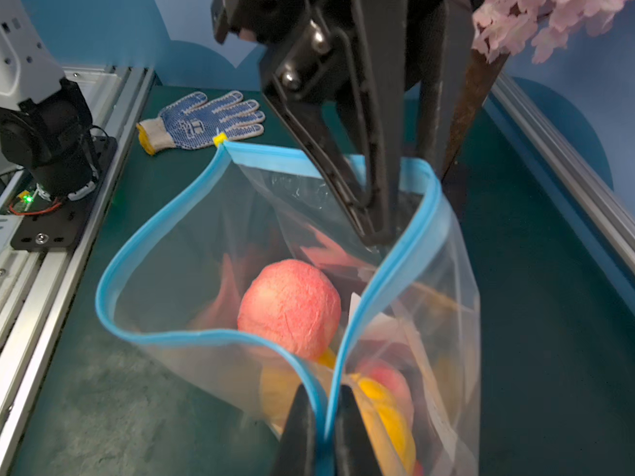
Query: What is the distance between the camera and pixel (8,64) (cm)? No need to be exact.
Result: 29 centimeters
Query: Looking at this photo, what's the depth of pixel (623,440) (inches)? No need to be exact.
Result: 15 inches
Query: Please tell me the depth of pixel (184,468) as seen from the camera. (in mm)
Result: 303 millimeters
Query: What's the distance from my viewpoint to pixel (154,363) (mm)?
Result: 351 millimeters
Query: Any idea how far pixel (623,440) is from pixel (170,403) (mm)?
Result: 489 millimeters
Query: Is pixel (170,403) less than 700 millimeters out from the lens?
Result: yes
